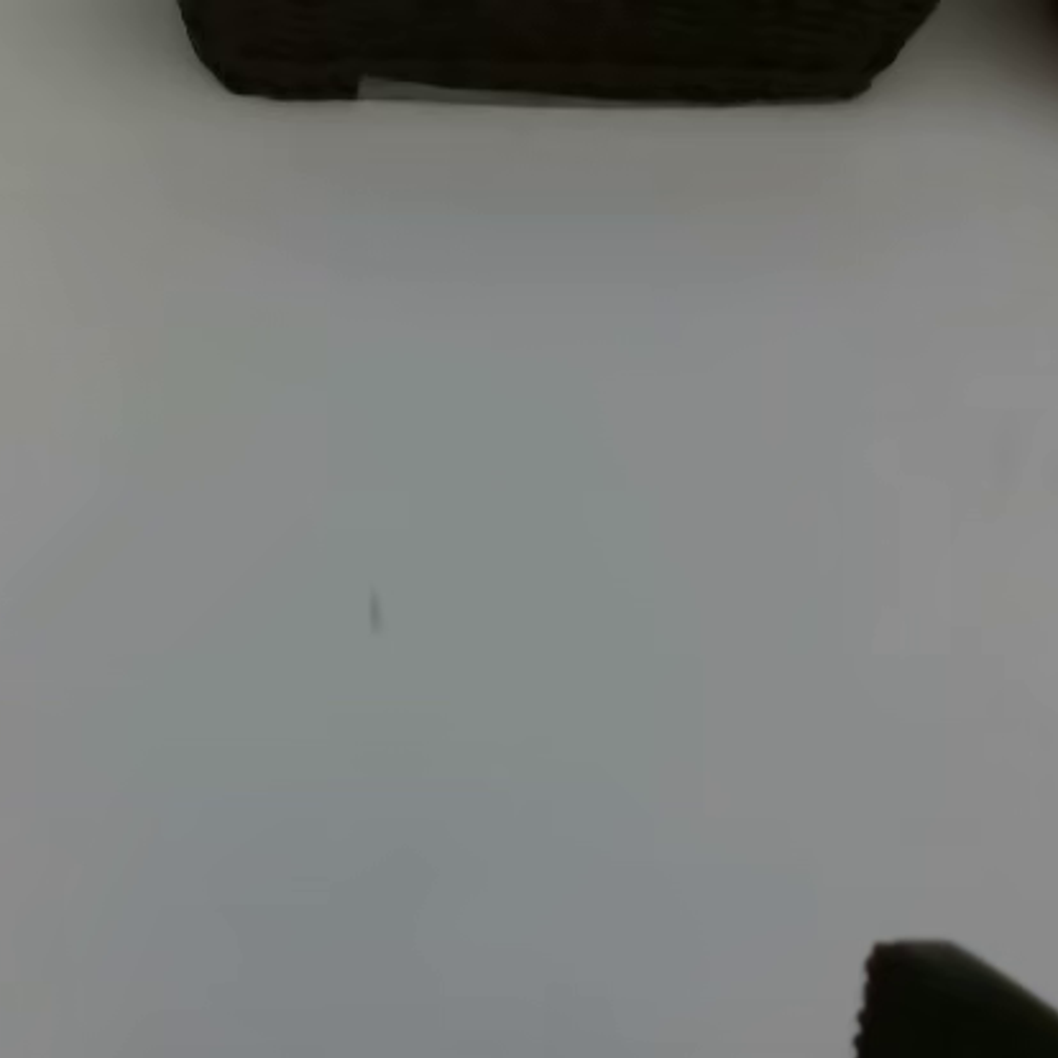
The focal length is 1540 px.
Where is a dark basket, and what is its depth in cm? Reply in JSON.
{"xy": [279, 49], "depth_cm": 49.5}
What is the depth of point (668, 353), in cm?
47.4
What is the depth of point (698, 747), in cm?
40.3
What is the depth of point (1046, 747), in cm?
41.3
